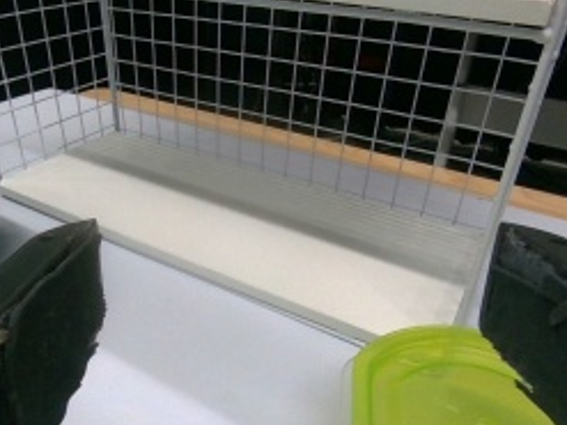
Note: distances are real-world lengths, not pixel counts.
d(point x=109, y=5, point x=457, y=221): 40.4 cm
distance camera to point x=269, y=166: 49.7 cm
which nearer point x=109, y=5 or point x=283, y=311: point x=283, y=311
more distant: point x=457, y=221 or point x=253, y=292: point x=457, y=221
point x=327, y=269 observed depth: 35.1 cm
